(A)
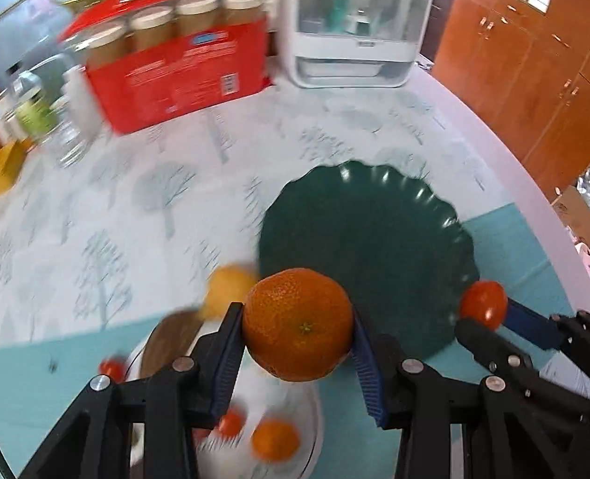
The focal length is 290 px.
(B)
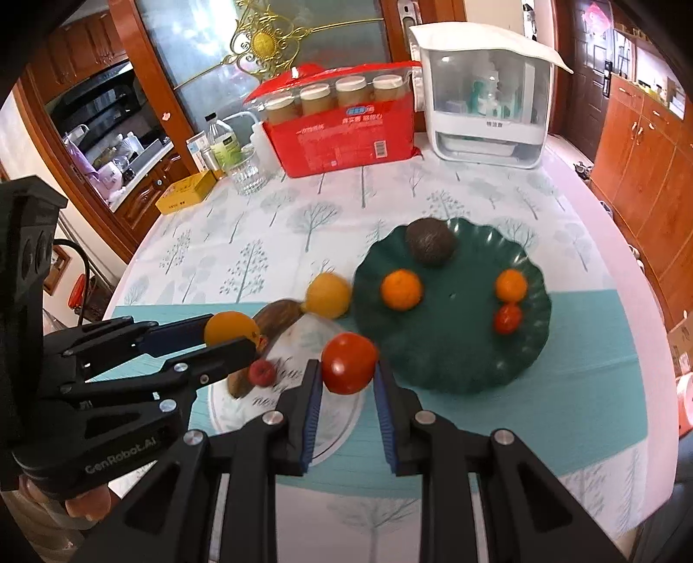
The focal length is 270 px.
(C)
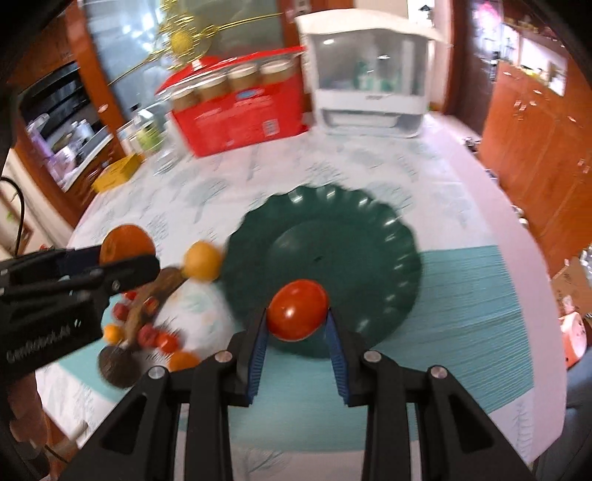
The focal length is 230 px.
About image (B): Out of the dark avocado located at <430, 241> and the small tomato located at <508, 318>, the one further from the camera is the dark avocado.
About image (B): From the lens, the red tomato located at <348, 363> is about 116 mm away.
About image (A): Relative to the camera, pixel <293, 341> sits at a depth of 95 mm.
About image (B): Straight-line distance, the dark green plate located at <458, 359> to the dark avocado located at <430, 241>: 138 mm.
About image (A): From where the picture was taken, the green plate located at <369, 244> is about 305 mm away.
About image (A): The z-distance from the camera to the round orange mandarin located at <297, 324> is 96 mm.
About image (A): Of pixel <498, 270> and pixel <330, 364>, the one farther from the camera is pixel <498, 270>.
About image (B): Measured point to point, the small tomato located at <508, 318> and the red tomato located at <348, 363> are 213 mm apart.
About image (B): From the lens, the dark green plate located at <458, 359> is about 257 mm away.
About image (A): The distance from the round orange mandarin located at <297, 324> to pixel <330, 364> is 21 mm.
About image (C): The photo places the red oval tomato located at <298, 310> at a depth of 108 mm.
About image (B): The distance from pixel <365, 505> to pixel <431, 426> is 207 mm.
